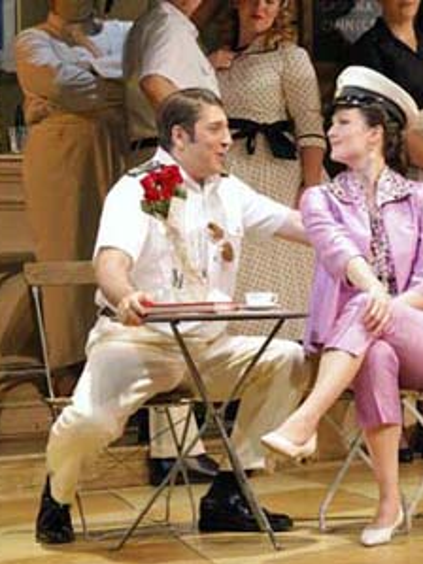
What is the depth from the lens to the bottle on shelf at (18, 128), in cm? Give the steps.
Edge pixels: (19, 103), (16, 153)
Actual size across the view ~ 20.6 cm
Apparent size = sqrt((19 - 16)**2 + (153 - 103)**2) = 50 px
Focal length ~ 2740 px
Distance from the camera = focal length * actual size / apparent size = 2740 * 20.6 / 50 = 1128.9 cm
